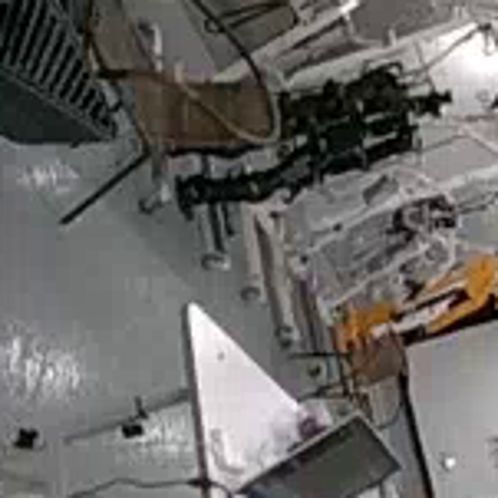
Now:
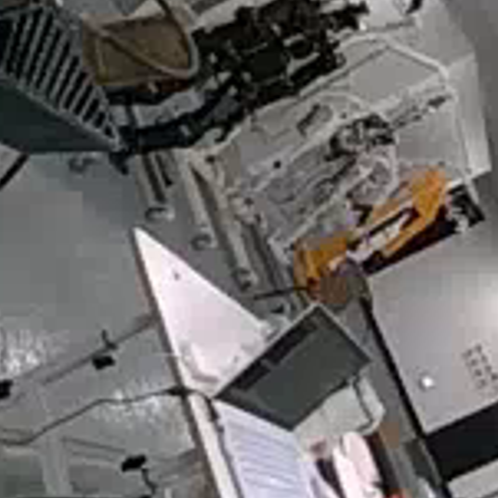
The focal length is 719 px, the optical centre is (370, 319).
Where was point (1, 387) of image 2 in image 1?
[26, 437]
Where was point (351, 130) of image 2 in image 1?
[416, 208]
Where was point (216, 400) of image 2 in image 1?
[237, 495]
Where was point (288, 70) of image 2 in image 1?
[364, 144]
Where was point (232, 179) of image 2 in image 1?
[292, 236]
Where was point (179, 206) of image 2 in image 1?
[236, 256]
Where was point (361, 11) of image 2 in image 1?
[444, 100]
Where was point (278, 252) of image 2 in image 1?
[323, 311]
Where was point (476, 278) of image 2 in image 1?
out of view
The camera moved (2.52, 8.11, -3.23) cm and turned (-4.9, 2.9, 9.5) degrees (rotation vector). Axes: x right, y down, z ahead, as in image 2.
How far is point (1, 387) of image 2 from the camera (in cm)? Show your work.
Same point in image 1: (26, 437)
Lens distortion: small
With the camera's turn undone = (26, 437) rotated by (4.9, -2.9, -9.5) degrees = (5, 436)
Disparity in y = 436 - 387 = 49 px
Pixels from centre = 436 - 319 = 117 px
Depth = (focal length * move down - pixels from centre * move ahead) / disparity = (719 * 8.11 - 117 * (-3.23)) / 49 = (5831.09 - (-377.91)) / 49 = 6209 / 49 = 126.7 cm
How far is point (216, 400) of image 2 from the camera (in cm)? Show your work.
Same point in image 1: (237, 495)
Lens distortion: small
With the camera's turn undone = (237, 495) rotated by (4.9, -2.9, -9.5) degrees = (228, 455)
Disparity in y = 455 - 400 = 55 px
Pixels from centre = 455 - 319 = 136 px
Depth = (focal length * move down - pixels from centre * move ahead) / disparity = (719 * 8.11 - 136 * (-3.23)) / 55 = (5831.09 - (-439.28)) / 55 = 6270.37 / 55 = 114.0 cm
